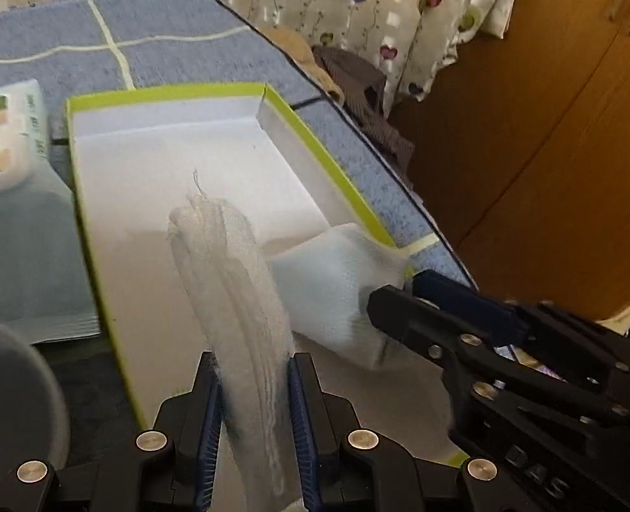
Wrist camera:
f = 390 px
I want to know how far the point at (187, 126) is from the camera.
26.9 cm
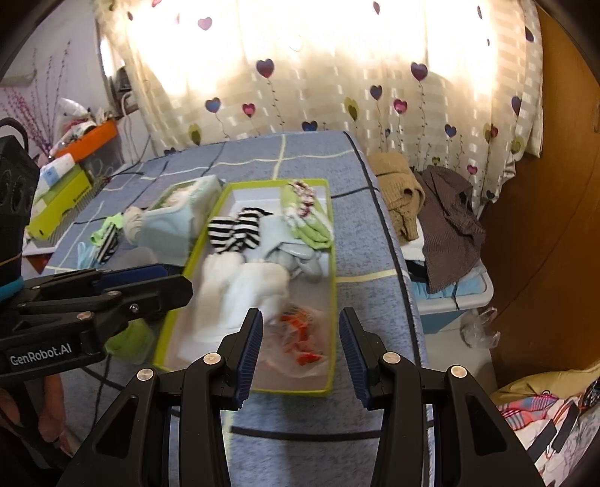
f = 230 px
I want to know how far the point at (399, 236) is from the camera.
51.0 cm
